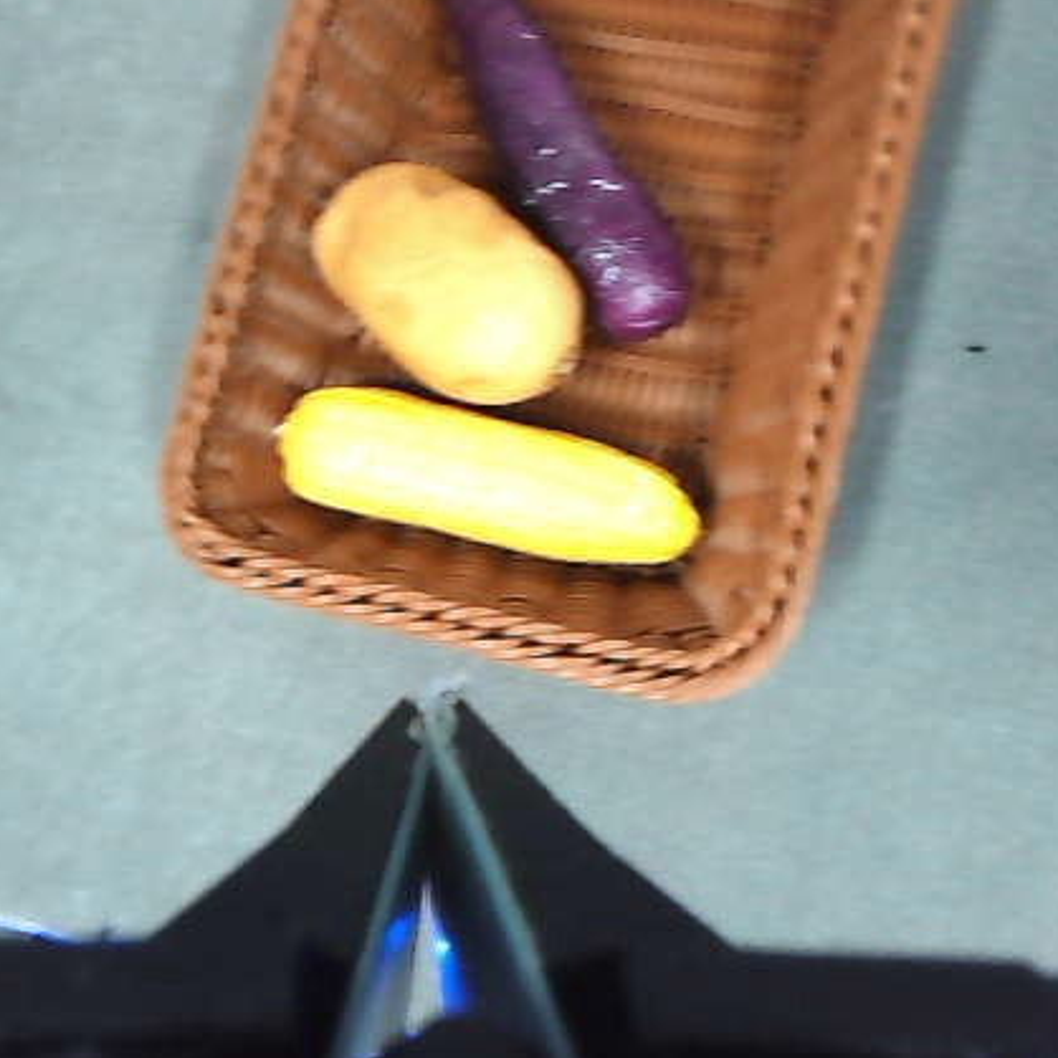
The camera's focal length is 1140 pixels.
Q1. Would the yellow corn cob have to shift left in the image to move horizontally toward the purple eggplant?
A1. No.

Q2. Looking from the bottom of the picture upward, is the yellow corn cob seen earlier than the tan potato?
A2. Yes.

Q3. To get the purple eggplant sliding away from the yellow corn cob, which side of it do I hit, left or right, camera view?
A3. Left.

